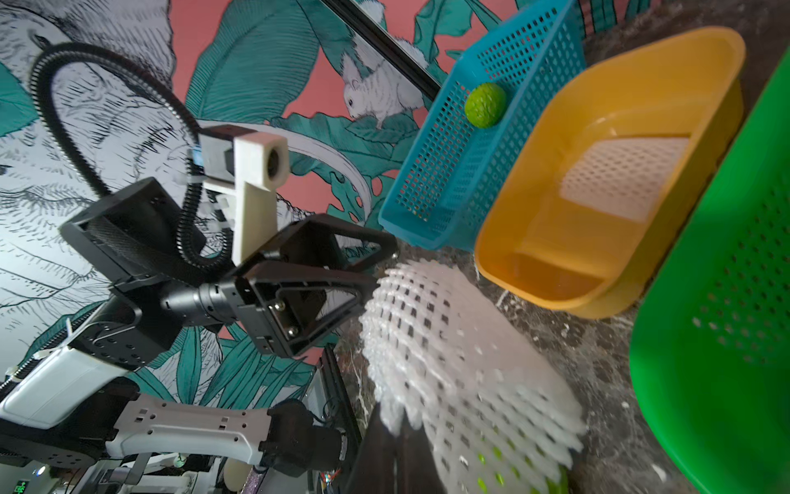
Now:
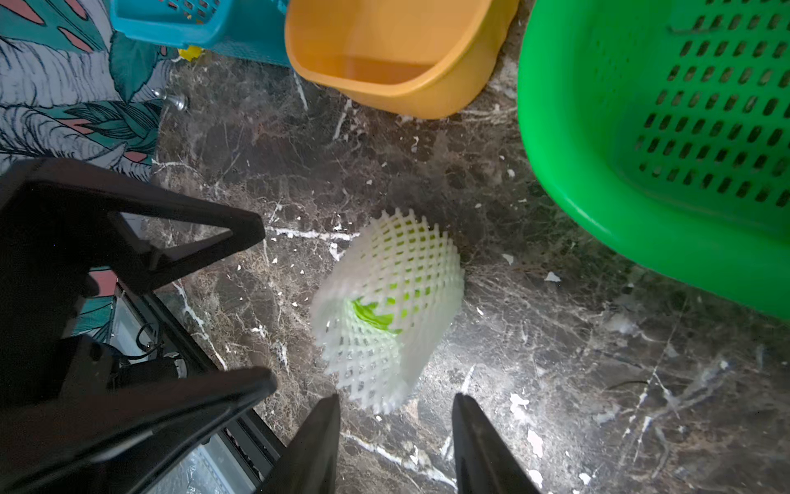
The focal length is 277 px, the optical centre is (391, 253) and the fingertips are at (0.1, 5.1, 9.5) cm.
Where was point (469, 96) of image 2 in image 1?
[616, 310]
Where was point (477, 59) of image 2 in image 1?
[623, 289]
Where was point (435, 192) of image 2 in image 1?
[581, 377]
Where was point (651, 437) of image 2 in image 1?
out of view
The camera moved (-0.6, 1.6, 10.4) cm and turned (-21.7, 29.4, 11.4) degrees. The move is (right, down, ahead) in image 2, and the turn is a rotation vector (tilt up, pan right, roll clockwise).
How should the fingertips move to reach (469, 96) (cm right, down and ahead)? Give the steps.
In image 1: (616, 310)
Lens distortion: small, but non-square pixels can throw off triangulation
Depth by eye: about 18.7 cm
Right of the camera: about 5.3 cm
Down from the camera: about -9.9 cm
From the fingertips = (right, down, depth) - fingertips = (5.3, -9.9, 18.7) - (0.1, 5.1, 9.5) = (5.2, -15.0, 9.2) cm
Is that point where the fingertips would close? no
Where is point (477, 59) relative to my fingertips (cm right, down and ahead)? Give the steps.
In image 1: (623, 289)
Lens distortion: small, but non-square pixels can throw off triangulation
Depth by eye: about 16.4 cm
Right of the camera: about 5.1 cm
Down from the camera: about -10.7 cm
From the fingertips = (right, down, depth) - fingertips = (5.1, -10.7, 16.4) - (0.1, 5.1, 9.5) = (5.0, -15.8, 6.9) cm
Is that point where the fingertips would close? no
